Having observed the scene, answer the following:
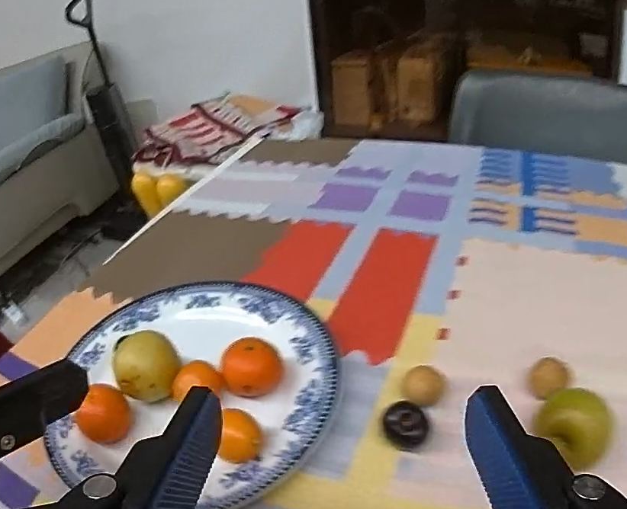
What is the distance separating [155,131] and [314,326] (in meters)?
1.399

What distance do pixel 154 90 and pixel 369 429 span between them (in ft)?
6.463

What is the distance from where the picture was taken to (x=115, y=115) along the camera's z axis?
5.873 ft

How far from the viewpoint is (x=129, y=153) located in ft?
6.280

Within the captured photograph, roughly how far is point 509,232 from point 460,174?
14.9 cm

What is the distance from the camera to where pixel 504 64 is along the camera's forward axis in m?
1.150

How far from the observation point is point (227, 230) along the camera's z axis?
50.6cm

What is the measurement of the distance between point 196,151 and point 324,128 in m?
0.398

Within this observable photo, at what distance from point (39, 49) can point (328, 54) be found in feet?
5.656

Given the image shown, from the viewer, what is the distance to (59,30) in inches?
74.75

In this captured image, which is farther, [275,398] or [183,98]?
[183,98]

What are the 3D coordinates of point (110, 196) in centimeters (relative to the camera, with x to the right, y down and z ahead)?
(-101.1, -29.2, 217.5)

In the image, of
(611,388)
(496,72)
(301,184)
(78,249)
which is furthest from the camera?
(78,249)

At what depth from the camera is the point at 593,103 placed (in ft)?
1.969

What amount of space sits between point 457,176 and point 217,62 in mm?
1455

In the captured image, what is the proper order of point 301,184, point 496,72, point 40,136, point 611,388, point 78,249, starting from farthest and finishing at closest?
1. point 78,249
2. point 40,136
3. point 496,72
4. point 301,184
5. point 611,388

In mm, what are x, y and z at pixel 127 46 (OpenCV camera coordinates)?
(-834, -920, 1822)

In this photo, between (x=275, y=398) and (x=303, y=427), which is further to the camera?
(x=275, y=398)

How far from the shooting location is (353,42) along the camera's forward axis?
132.5 centimetres

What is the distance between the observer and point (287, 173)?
622 millimetres

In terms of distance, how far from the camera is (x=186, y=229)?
1.693 feet

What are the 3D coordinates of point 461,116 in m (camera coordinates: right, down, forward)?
(0.224, -0.213, 0.678)

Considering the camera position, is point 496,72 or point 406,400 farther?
point 496,72
